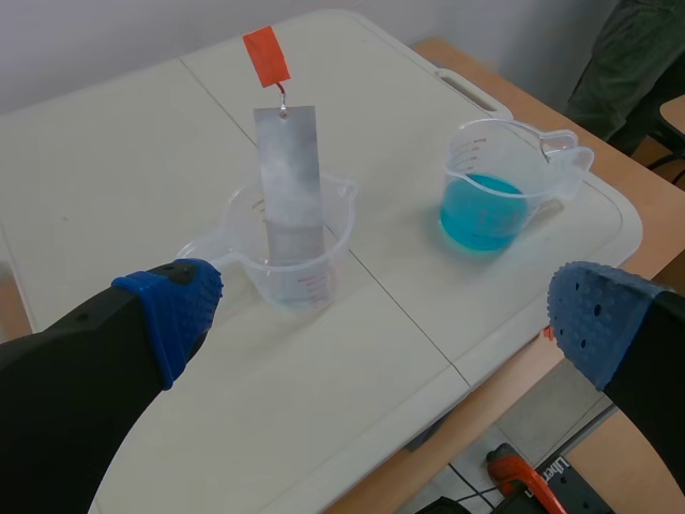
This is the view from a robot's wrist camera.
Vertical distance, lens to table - 30.9 centimetres
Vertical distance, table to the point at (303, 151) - 10.9 centimetres
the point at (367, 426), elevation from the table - 0.0 centimetres
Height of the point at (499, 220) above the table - 4.8 centimetres
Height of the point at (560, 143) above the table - 7.7 centimetres
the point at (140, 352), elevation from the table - 22.9 centimetres
